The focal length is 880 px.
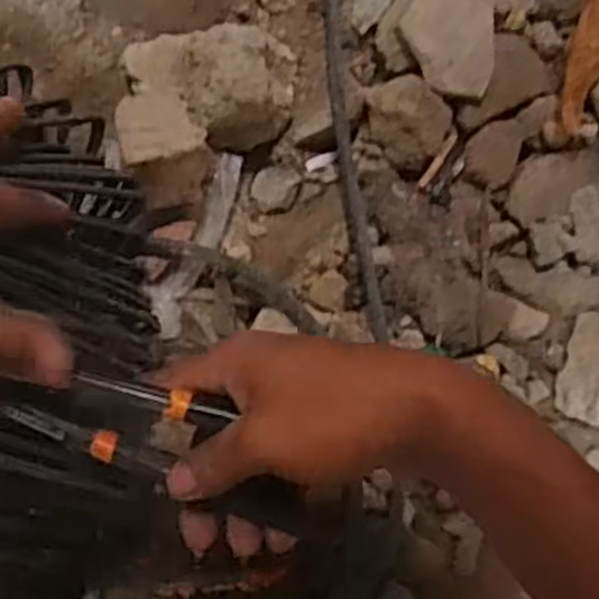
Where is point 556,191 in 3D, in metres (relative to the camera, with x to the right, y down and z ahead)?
(0.170, -0.072, 0.586)

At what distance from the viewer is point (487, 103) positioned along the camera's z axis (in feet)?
1.857

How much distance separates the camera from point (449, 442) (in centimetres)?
33.5

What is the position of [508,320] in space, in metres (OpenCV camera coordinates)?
(0.133, 0.013, 0.567)

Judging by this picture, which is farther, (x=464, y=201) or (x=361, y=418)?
(x=464, y=201)

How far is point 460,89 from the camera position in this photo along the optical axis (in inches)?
21.76

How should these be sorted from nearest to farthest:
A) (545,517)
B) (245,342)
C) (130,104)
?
(545,517) → (245,342) → (130,104)

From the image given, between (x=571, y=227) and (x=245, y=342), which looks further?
(x=571, y=227)

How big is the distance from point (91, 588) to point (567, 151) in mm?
410

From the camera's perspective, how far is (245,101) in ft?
1.658

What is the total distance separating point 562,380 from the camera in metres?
0.571

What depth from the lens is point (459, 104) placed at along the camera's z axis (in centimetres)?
55.9

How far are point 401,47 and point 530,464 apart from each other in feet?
1.035

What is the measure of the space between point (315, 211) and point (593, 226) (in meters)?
0.180

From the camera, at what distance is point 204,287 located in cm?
54.2

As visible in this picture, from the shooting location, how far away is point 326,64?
1.827ft

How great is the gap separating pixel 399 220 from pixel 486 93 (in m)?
0.098

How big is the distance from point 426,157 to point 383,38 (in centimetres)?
8.1

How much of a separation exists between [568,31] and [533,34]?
0.072ft

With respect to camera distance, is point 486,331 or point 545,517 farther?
point 486,331

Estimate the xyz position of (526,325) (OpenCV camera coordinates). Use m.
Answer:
(0.146, 0.017, 0.572)

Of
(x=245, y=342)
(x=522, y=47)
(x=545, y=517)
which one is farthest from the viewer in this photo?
(x=522, y=47)

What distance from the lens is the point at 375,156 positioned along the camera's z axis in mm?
559
